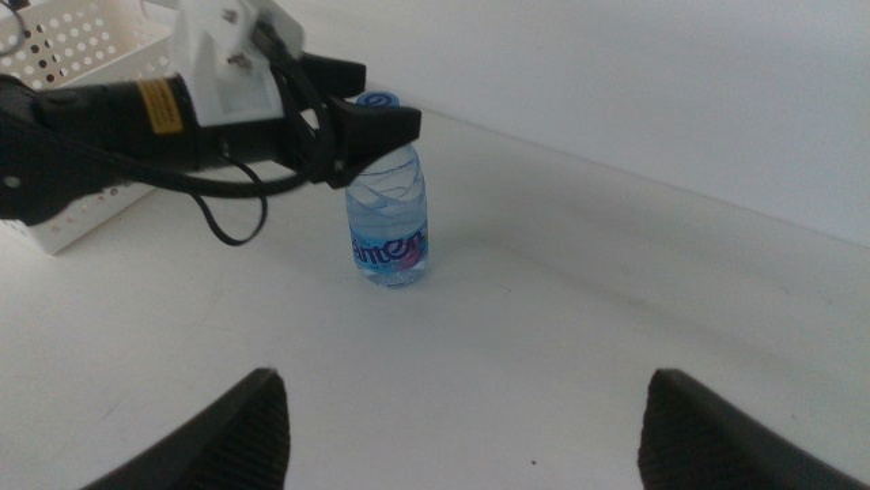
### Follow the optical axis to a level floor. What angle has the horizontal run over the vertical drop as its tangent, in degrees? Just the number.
48

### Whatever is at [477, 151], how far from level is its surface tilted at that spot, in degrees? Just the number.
0

